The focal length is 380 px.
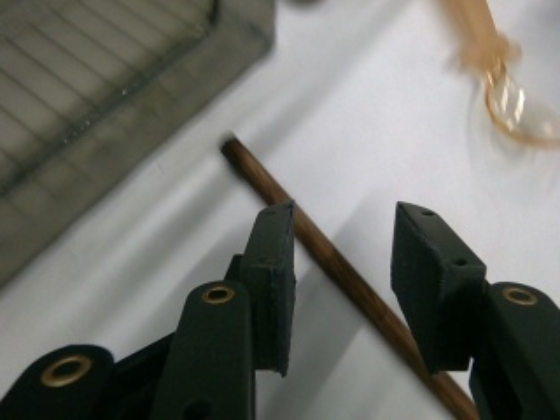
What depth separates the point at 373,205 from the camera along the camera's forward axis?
0.427 ft

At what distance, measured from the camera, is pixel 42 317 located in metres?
0.113

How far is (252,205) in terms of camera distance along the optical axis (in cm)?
12.9

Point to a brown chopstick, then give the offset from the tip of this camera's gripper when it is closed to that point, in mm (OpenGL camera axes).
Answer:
[326,254], offset (-4, -7, -10)

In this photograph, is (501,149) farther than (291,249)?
Yes

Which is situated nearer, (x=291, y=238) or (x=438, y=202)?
(x=291, y=238)

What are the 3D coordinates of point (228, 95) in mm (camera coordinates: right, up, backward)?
(-19, 44, -146)

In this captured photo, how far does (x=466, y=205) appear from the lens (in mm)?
131

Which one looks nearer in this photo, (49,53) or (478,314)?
(478,314)

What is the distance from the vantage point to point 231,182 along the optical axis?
13.2 cm

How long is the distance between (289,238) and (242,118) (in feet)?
0.233

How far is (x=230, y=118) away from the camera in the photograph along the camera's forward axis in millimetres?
142

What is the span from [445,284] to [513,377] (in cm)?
1.9

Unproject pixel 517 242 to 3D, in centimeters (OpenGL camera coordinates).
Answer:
(8.3, -1.1, -12.6)

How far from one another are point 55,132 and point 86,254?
0.048 m

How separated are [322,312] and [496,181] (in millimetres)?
82

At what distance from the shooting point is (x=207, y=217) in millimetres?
126

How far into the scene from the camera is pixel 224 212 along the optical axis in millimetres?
127
